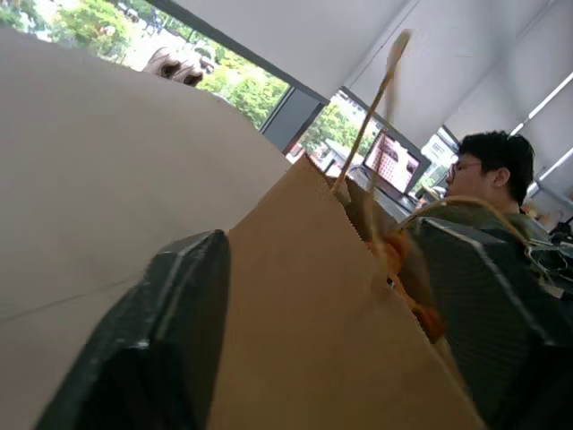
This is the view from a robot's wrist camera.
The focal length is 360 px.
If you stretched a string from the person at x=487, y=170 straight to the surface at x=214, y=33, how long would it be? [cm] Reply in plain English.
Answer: Best guess: 87.8 centimeters.
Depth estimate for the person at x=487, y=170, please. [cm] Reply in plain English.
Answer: 97.8 centimeters, roughly.
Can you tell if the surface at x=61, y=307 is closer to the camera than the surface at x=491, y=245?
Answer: No.
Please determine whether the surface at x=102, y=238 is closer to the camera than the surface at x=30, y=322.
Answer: No.
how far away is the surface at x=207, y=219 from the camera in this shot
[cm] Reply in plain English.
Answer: 39.9 centimeters.
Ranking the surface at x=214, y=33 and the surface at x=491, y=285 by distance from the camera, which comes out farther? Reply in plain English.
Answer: the surface at x=214, y=33
